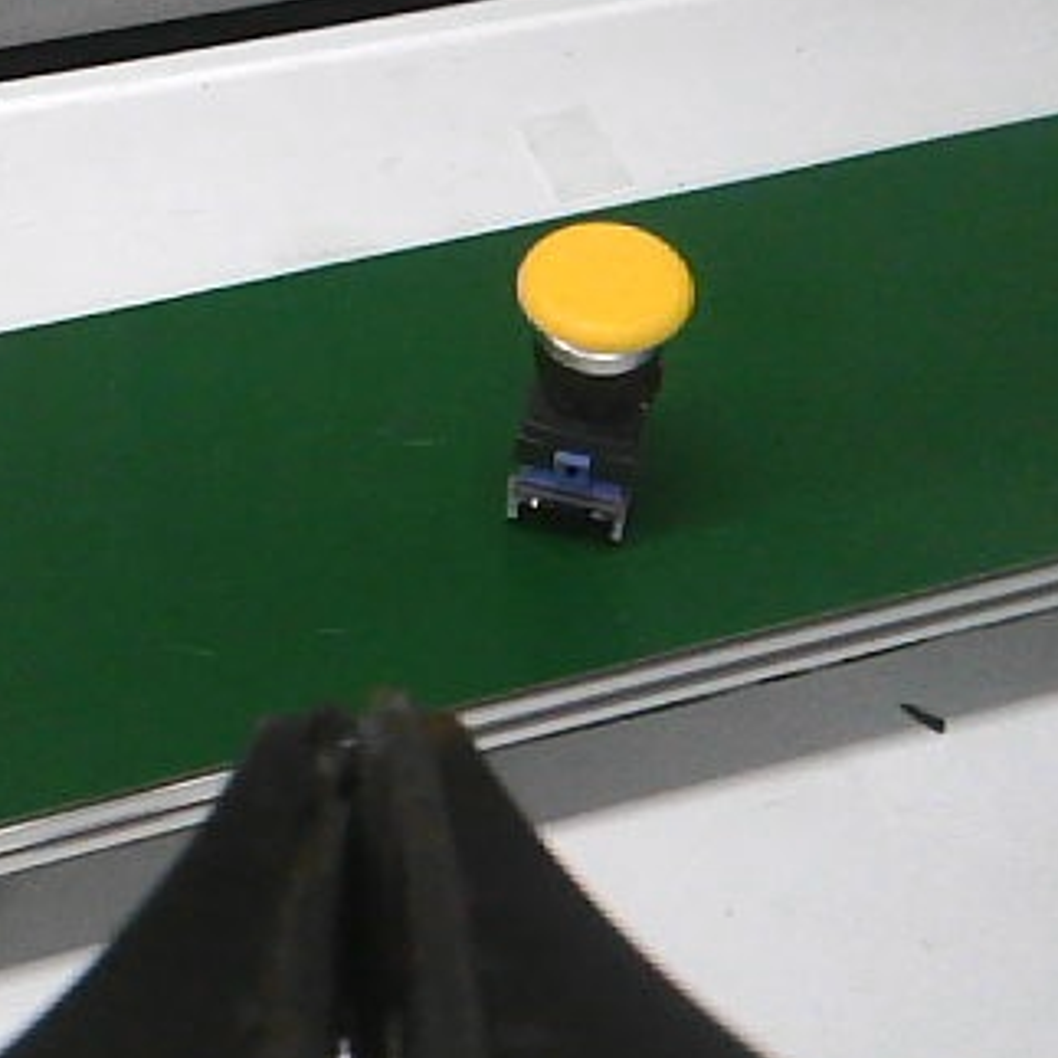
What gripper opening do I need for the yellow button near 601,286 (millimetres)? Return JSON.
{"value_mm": 38}
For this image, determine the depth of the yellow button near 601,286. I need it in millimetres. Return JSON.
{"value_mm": 348}
